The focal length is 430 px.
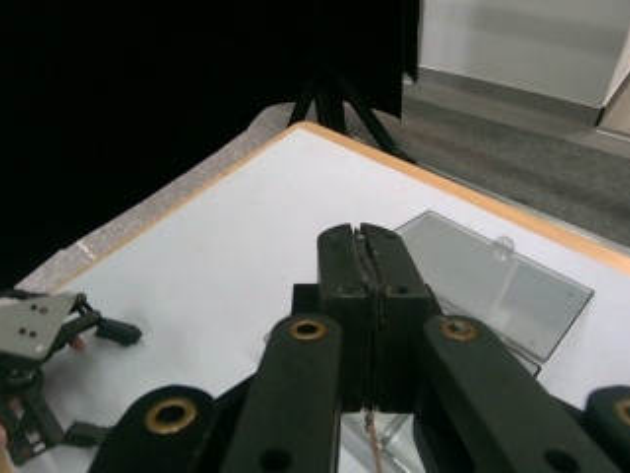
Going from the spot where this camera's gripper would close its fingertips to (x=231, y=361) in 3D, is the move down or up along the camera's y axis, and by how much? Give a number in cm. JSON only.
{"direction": "down", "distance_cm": 11.0}

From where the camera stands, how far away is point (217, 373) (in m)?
0.40

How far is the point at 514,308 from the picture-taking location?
15.46 inches

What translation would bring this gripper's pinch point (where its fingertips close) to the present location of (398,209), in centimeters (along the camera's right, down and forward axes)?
(9.0, -4.0, 39.9)

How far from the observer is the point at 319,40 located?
145.0 centimetres

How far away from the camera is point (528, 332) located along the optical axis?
374 millimetres

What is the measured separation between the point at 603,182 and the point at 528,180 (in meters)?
0.23

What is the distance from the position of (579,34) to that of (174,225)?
5.182 ft

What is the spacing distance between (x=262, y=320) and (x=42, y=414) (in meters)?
0.20

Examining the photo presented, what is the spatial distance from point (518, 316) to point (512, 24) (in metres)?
1.59

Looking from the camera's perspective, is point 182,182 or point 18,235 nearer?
point 18,235

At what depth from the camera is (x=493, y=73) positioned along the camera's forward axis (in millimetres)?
1767

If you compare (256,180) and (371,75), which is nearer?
(256,180)

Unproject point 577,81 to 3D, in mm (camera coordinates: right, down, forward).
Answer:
(970, -570, 1555)

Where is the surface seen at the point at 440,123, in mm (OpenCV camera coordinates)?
(513, -464, 1745)

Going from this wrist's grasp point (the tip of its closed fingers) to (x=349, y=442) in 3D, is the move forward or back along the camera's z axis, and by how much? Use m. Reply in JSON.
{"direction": "forward", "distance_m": 0.226}

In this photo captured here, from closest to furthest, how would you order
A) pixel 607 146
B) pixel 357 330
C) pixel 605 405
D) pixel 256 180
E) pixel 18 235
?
pixel 605 405 < pixel 357 330 < pixel 256 180 < pixel 18 235 < pixel 607 146

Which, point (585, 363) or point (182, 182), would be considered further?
point (182, 182)

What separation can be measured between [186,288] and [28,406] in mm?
178

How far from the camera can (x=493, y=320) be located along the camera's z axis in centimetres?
38.7

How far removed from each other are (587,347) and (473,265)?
12.2 cm

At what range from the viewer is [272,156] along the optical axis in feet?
2.03

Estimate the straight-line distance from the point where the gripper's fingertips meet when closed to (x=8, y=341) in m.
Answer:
0.30

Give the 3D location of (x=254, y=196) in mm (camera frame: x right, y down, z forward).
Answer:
(-79, -53, 565)

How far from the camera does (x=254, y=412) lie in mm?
54

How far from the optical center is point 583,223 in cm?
128.2

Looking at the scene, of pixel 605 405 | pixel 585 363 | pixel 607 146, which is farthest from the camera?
pixel 607 146
